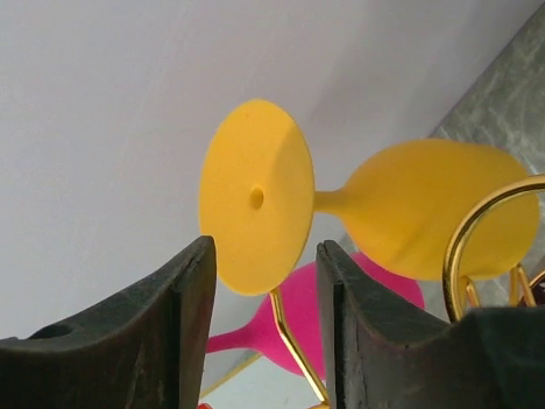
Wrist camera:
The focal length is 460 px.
- distance camera to point x=476, y=132: 42cm
- point x=254, y=48 ↔ point x=476, y=132 distance: 24cm
- dist point x=461, y=8 to point x=517, y=256: 20cm
- distance camera to point x=517, y=256: 24cm
- farther one between point x=7, y=294 and point x=254, y=48: point x=7, y=294
